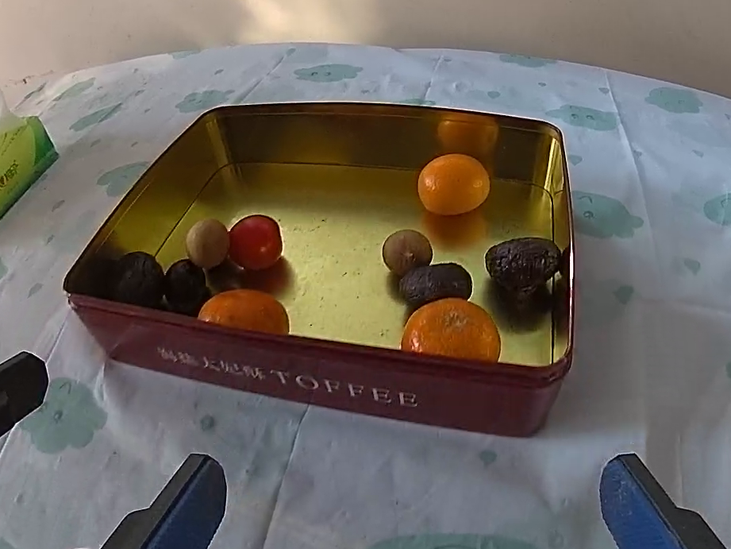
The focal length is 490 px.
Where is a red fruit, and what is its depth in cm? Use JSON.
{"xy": [255, 247], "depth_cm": 24.6}
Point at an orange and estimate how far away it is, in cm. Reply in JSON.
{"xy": [445, 326], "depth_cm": 19.6}
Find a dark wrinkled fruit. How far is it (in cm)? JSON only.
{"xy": [432, 283], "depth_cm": 21.5}
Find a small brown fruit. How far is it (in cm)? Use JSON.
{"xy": [405, 251], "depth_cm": 24.2}
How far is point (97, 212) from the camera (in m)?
0.310
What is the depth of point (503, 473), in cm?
18.8
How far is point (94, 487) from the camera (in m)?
0.183
